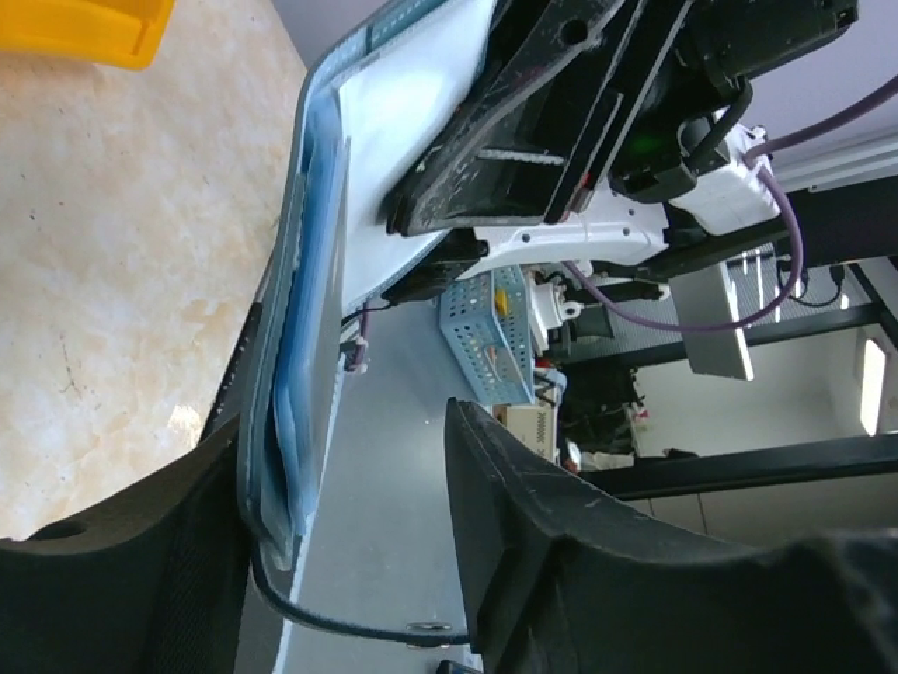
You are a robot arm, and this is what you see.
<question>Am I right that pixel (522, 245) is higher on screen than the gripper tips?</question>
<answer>yes</answer>
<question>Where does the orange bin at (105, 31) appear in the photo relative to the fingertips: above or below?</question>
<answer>above</answer>
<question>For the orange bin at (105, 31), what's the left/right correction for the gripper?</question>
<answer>13.6 cm to the left</answer>
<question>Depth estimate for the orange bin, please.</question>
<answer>31.7 cm</answer>
